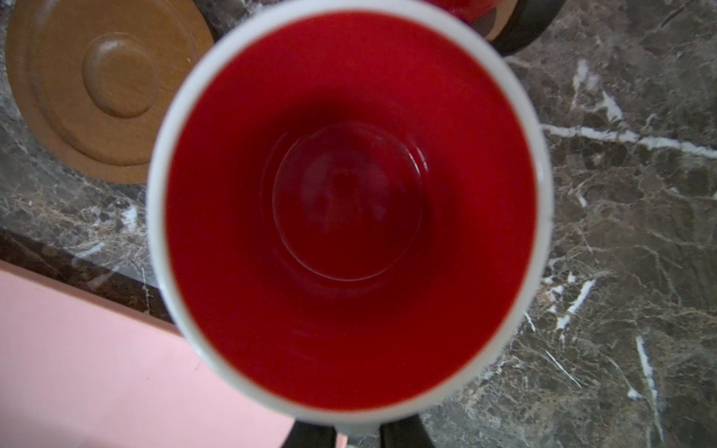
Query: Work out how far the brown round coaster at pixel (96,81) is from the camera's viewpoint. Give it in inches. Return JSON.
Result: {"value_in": 5.4}
